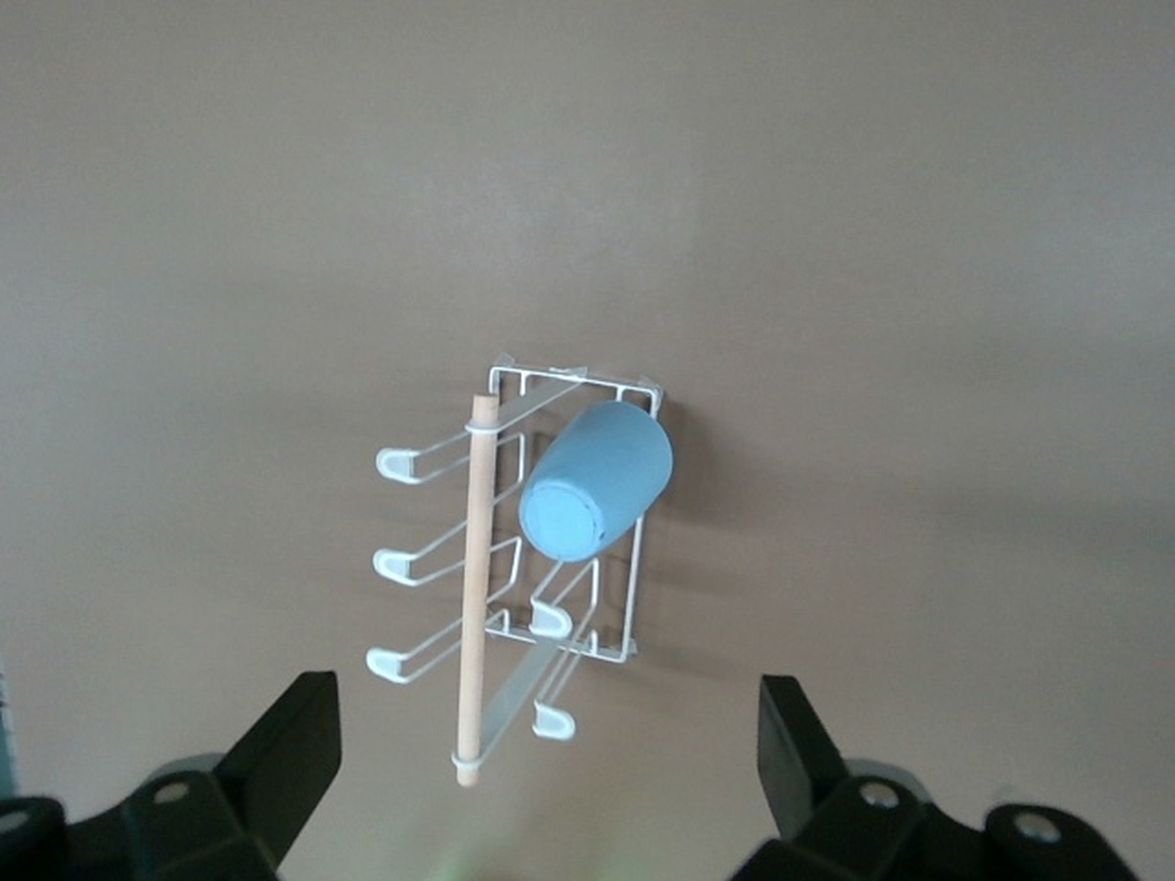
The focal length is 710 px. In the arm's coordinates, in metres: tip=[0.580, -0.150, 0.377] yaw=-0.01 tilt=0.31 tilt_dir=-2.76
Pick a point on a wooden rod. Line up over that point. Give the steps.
Wooden rod: at (483, 441)
Where the gripper would land: (725, 429)
Offset right in the picture ≈ -0.111 m
Offset up in the picture ≈ 0.021 m
Picture right, in the arm's axes = (cos(yaw), sin(yaw)) = (cos(-0.01), sin(-0.01)) = (1.000, -0.010)
Picture up, in the arm's axes = (-sin(yaw), cos(yaw)) = (0.010, 1.000)
Move = offset right × picture right + offset up × picture up = -0.111 × (1.000, -0.010) + 0.021 × (0.010, 1.000) = (-0.111, 0.022) m
New position = tip + move = (0.580, -0.150) + (-0.111, 0.022) = (0.469, -0.128) m
Length of the move = √((-0.111)² + 0.022²) = 0.113 m
Lined up already (within 0.02 m)? 0.113 ≥ 0.02, so no
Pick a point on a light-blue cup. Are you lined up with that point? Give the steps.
Light-blue cup: at (606, 468)
Where the gripper would land: (725, 429)
Offset right in the picture ≈ -0.053 m
Offset up in the picture ≈ -0.001 m
Picture right, in the arm's axes = (cos(yaw), sin(yaw)) = (cos(-0.01), sin(-0.01)) = (1.000, -0.010)
Picture up, in the arm's axes = (-sin(yaw), cos(yaw)) = (0.010, 1.000)
Move = offset right × picture right + offset up × picture up = -0.053 × (1.000, -0.010) + (-0.001) × (0.010, 1.000) = (-0.053, 0.000) m
New position = tip + move = (0.580, -0.150) + (-0.053, 0.000) = (0.527, -0.150) m
Length of the move = √((-0.053)² + 0.000²) = 0.053 m
Lined up (within 0.02 m)? 0.053 ≥ 0.02, so no
